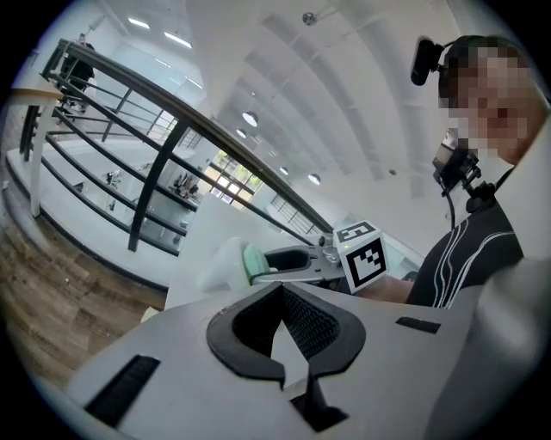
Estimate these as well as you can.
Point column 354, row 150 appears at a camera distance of 3.60m.
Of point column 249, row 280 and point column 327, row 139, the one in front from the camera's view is point column 249, row 280.
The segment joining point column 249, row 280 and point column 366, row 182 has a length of 5.52m.
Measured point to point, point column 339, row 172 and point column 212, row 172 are 6.10m apart.
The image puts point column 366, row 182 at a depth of 4.29m.
